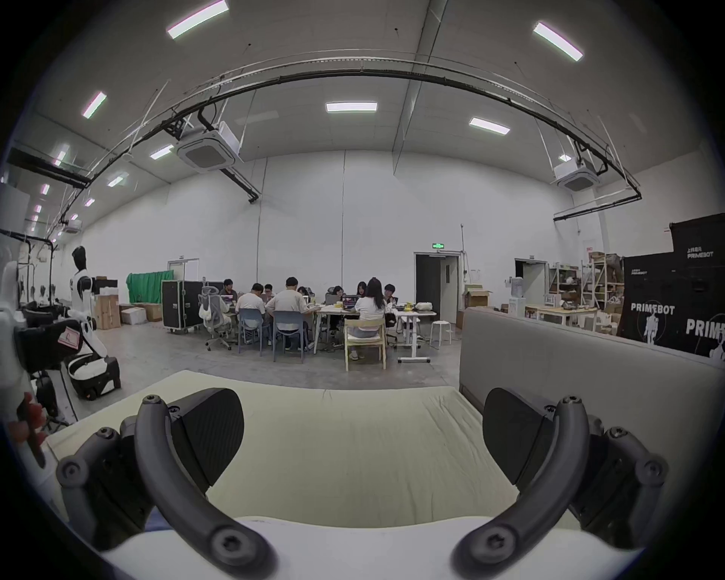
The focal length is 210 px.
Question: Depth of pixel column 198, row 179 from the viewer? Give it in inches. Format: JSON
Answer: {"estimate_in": 227.9}

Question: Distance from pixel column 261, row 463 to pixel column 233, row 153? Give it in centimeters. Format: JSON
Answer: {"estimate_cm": 400.7}

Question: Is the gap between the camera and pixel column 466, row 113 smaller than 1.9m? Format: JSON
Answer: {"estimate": false}

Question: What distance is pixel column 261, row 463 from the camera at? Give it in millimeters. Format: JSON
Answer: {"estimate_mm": 556}

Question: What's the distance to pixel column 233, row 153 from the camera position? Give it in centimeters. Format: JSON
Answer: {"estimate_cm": 268.0}

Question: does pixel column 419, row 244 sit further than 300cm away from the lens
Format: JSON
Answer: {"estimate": true}

